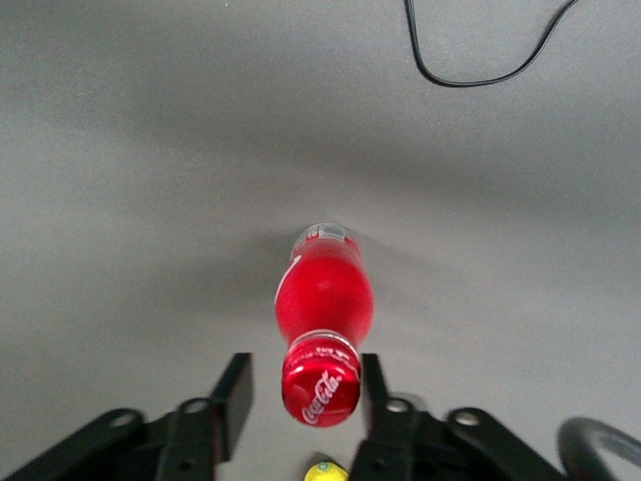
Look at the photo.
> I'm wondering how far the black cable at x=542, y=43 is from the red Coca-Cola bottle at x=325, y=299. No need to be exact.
24 cm
